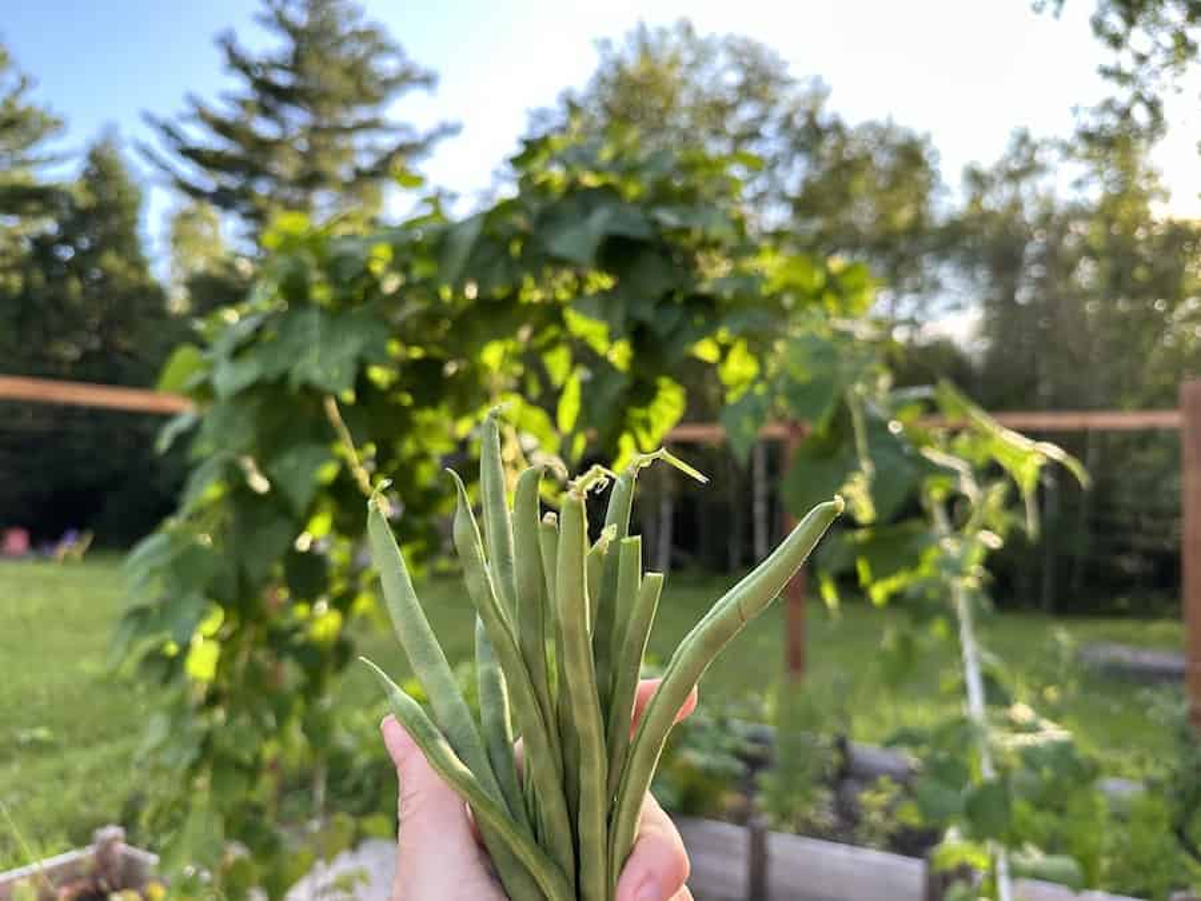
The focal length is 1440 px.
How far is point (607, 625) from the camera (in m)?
0.435
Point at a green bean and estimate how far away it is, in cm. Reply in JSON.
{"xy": [519, 682], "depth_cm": 42.9}
